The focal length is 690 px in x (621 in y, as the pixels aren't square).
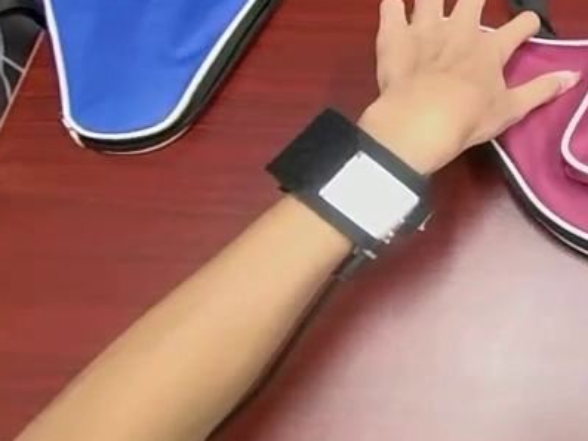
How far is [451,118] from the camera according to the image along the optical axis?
377 millimetres

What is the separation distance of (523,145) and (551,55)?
81mm

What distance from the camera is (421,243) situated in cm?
47.2

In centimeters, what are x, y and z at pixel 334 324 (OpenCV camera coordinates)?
(2.7, 7.7, 49.0)

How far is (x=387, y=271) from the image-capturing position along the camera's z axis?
0.483 meters

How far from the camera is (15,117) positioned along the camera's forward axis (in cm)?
61.4

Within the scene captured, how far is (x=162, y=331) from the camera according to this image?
0.358 meters

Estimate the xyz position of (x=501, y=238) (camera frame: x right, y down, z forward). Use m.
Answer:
(0.134, 0.016, 0.458)

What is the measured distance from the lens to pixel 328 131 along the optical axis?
378 millimetres

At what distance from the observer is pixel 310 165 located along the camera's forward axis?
37.5cm

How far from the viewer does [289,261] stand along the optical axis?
362mm

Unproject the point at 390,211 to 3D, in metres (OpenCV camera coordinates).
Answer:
(0.047, -0.005, 0.364)

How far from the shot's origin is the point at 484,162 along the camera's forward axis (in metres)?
0.461
